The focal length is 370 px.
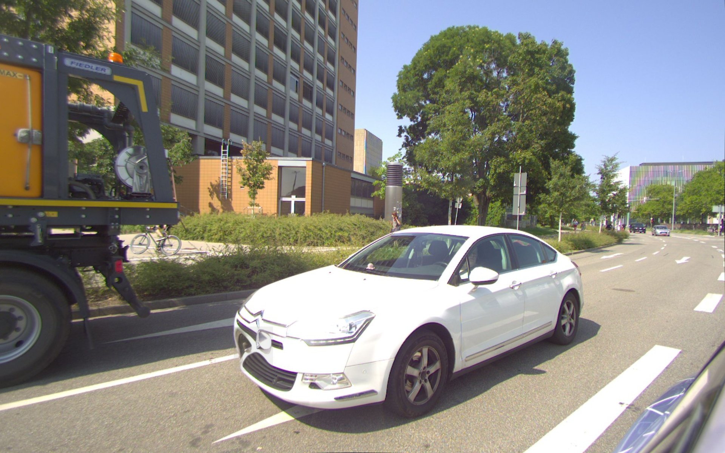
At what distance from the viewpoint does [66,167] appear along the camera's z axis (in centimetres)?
531

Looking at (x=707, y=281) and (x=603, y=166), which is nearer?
(x=707, y=281)

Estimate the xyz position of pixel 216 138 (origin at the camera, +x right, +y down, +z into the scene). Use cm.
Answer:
(-1245, -712, 3319)

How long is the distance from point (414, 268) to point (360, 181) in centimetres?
2814

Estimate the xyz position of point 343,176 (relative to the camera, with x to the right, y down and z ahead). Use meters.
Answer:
(-1.13, -3.50, 29.57)

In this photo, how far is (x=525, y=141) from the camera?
33.2 meters

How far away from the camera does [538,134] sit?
98.4 ft

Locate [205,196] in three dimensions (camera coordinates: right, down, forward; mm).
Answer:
(-11038, -1765, 27186)

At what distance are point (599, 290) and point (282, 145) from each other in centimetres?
3933

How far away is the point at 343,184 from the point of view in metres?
29.6

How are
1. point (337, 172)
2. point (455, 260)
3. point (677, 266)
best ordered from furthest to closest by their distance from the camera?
point (337, 172), point (677, 266), point (455, 260)

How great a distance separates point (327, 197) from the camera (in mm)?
27333

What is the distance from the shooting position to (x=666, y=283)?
9753 mm

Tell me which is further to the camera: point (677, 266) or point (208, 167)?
point (208, 167)

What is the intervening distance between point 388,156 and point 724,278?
17565mm

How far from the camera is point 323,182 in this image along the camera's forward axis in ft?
86.8

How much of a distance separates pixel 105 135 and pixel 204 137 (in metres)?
28.5

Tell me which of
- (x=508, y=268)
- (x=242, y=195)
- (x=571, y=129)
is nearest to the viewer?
(x=508, y=268)

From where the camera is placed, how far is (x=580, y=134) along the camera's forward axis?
31504 millimetres

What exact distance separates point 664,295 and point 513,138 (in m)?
25.2

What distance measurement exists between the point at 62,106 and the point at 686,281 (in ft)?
45.9

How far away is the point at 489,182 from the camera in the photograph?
32.3 meters

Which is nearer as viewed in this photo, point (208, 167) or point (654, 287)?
point (654, 287)
